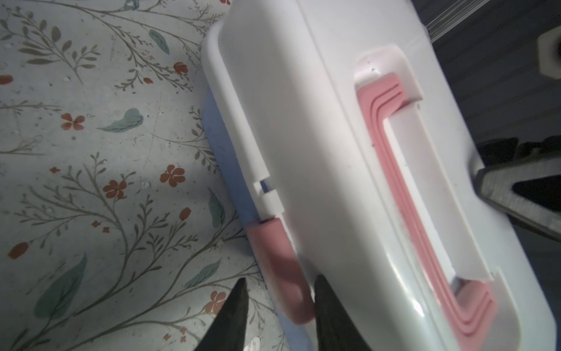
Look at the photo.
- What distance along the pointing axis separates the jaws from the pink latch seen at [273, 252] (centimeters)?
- About 0.9 centimeters along the axis.
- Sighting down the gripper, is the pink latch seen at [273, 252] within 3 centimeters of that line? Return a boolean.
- True
